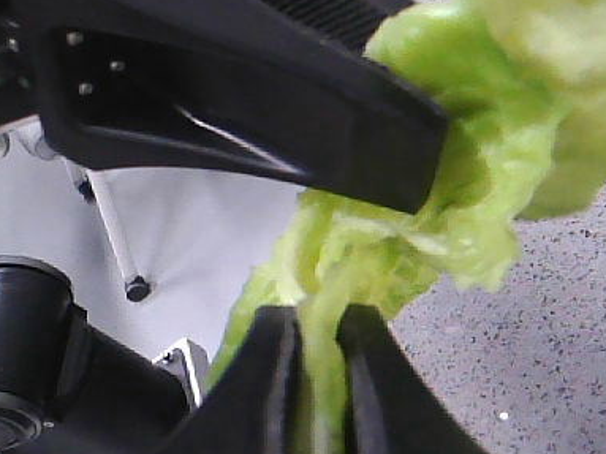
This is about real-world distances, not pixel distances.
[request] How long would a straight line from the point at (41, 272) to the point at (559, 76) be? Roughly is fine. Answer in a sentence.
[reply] Between the point at (41, 272) and the point at (559, 76), the distance is 40 cm.
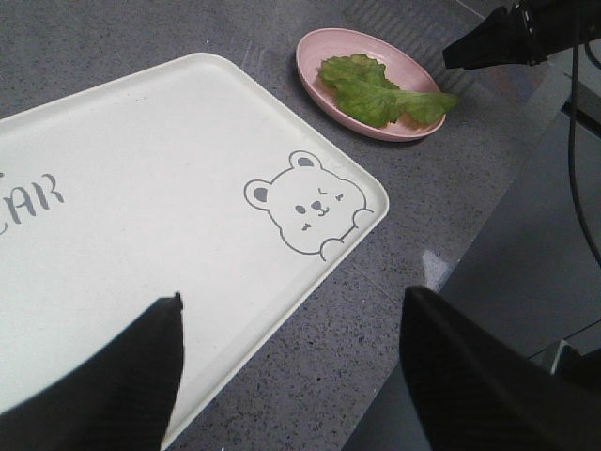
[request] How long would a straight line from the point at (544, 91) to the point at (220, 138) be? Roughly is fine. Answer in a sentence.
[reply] Between the point at (544, 91) and the point at (220, 138), the distance is 58 cm.
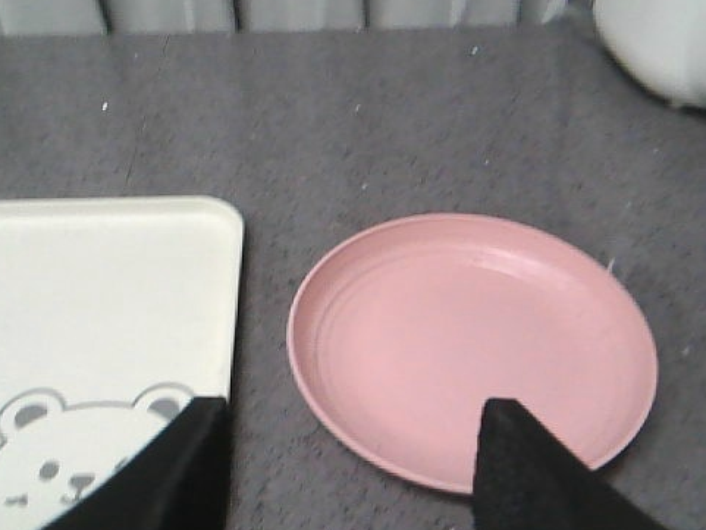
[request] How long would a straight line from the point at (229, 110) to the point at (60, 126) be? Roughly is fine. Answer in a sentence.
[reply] Between the point at (229, 110) and the point at (60, 126), the distance is 14 cm.
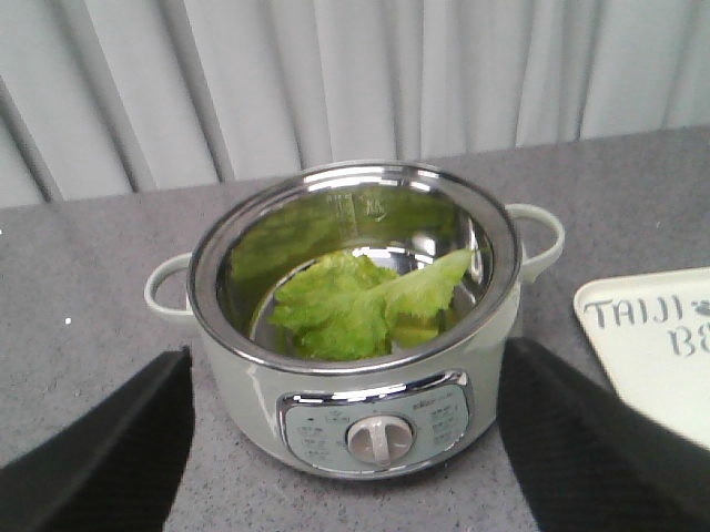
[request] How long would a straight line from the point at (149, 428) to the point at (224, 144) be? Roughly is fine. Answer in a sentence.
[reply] Between the point at (149, 428) and the point at (224, 144), the distance is 68 cm.
